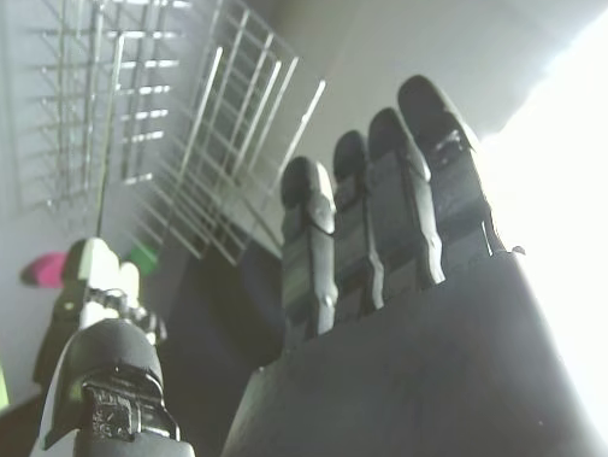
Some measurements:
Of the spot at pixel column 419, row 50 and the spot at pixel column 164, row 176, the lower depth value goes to the spot at pixel column 419, row 50.
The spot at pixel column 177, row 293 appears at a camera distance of 75.7 cm.
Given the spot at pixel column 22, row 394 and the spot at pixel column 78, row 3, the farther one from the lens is the spot at pixel column 22, row 394.
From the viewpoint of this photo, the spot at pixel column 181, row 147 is 44.6 cm away.
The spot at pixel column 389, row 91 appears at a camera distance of 39.6 cm.
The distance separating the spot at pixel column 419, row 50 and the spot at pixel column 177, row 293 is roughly 59.6 cm.
